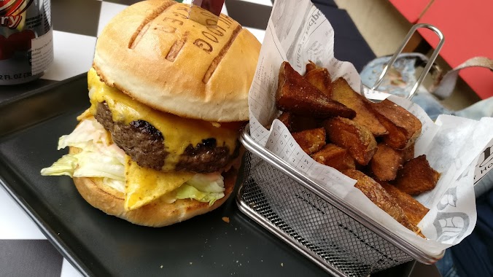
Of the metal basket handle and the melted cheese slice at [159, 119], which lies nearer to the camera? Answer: the melted cheese slice
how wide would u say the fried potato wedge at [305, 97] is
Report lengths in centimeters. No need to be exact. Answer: 2 cm
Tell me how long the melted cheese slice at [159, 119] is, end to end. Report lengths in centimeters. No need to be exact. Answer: 11 cm
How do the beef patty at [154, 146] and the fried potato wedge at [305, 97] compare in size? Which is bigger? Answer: the beef patty
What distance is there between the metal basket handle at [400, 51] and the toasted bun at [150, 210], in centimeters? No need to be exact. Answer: 25 cm
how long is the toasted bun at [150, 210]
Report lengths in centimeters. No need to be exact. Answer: 10 cm
